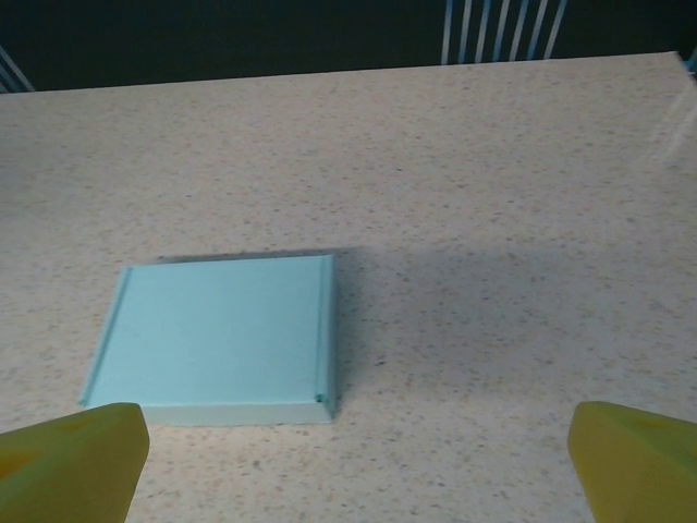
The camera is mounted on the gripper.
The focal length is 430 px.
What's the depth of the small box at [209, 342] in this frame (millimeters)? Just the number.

269

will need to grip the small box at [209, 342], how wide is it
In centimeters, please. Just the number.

15.3

